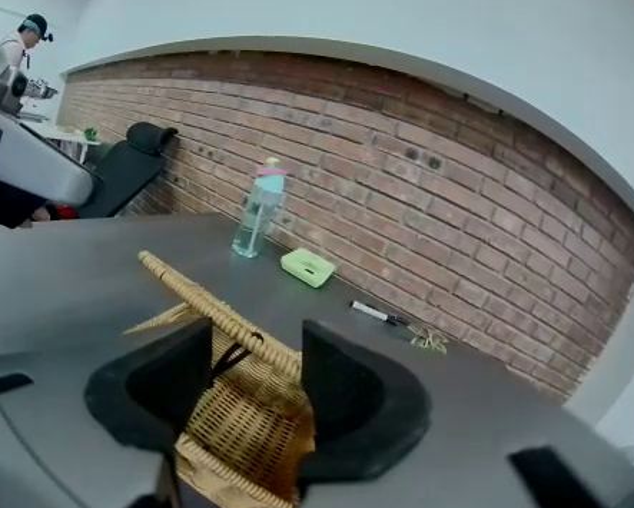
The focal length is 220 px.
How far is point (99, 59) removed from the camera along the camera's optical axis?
2.260 ft

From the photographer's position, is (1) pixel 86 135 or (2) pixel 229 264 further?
(1) pixel 86 135

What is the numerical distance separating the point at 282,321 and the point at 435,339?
34.2cm

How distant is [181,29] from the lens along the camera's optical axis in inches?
20.51

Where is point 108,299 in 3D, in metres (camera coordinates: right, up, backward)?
(-0.296, -0.082, -0.225)

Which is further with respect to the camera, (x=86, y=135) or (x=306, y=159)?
(x=86, y=135)

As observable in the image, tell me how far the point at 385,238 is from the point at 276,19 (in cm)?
80.2

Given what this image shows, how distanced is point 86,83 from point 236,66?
7.321ft

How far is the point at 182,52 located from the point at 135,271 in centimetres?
114.5

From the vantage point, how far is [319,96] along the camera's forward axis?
2.035 feet

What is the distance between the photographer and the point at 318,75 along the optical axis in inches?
23.70

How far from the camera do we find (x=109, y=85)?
34.12 inches

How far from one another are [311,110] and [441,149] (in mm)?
431

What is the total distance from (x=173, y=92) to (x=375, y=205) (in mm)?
1116

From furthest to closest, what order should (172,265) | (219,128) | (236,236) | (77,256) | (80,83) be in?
(80,83)
(219,128)
(236,236)
(172,265)
(77,256)

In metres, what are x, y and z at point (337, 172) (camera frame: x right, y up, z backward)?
(0.071, 0.257, -0.668)

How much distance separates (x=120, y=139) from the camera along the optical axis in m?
0.908

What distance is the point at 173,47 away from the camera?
595mm

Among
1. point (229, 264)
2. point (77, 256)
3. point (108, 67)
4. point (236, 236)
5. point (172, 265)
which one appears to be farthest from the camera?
point (108, 67)

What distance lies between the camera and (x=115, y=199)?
1.920ft

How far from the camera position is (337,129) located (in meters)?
0.636

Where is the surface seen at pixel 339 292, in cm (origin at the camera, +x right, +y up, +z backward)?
(6.6, -11.0, -63.2)

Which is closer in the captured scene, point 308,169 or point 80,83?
point 308,169
